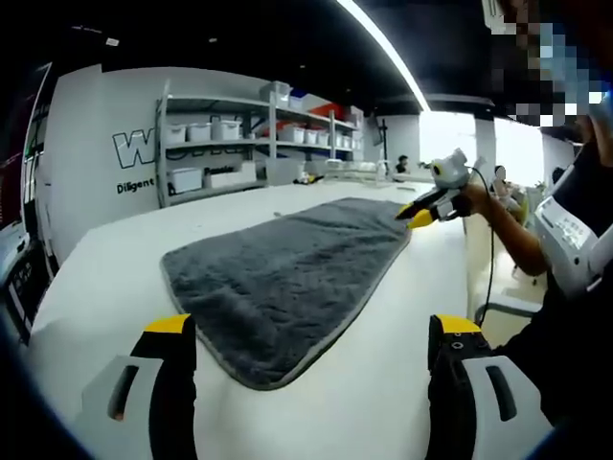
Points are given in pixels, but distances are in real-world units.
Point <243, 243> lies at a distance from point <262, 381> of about 29 cm.
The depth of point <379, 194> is 98 cm.
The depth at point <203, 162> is 246 cm.
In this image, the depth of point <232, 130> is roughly 213 cm.
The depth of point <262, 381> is 11 cm.
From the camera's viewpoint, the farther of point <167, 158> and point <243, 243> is point <167, 158>.
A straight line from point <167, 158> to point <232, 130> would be 94 cm long.
